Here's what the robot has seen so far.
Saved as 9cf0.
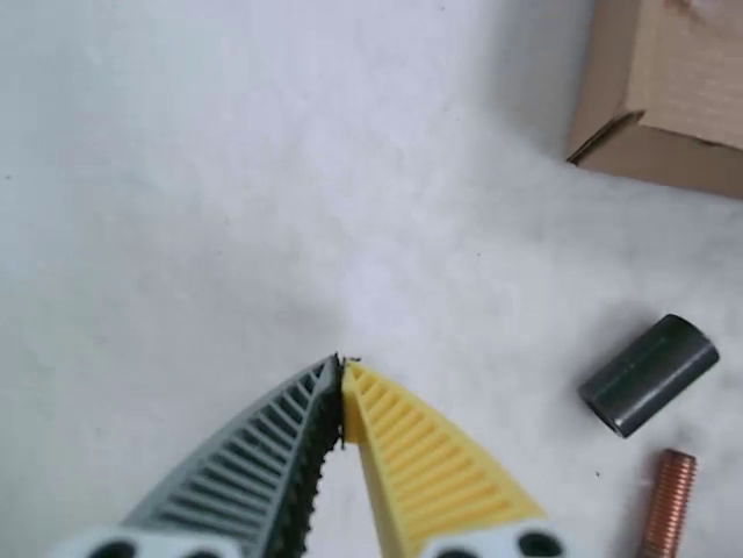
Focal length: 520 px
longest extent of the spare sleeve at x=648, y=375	3.5 cm
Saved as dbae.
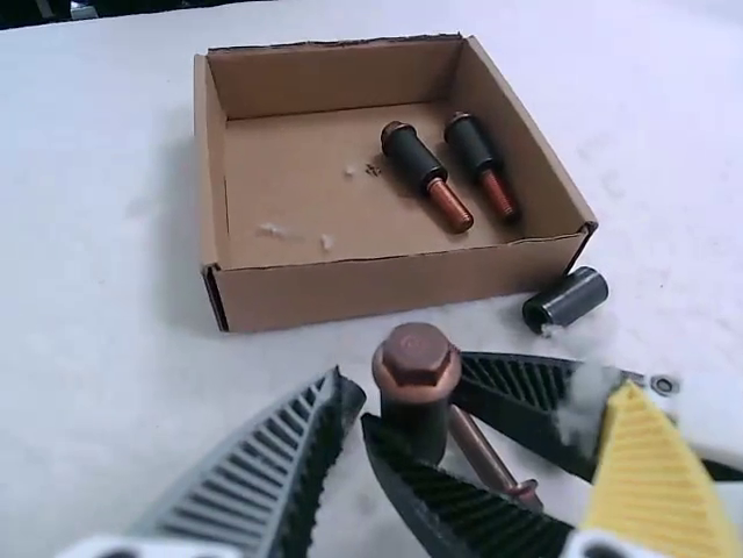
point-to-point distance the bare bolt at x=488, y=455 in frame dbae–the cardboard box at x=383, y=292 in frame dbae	7.5 cm
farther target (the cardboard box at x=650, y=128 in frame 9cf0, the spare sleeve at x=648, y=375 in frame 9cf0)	the spare sleeve
